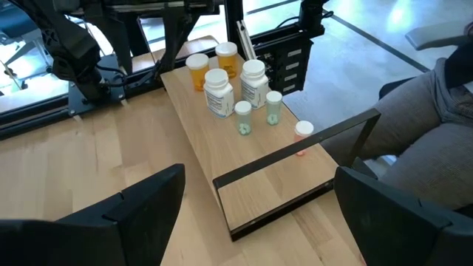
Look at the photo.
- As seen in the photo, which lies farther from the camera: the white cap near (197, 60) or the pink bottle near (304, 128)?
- The more distant is the white cap.
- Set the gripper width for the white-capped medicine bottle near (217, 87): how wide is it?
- The white-capped medicine bottle near (217, 87): about 0.053 m.
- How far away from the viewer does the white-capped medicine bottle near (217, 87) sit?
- It's about 0.406 m away.
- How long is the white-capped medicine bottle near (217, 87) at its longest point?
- It's 0.089 m long.
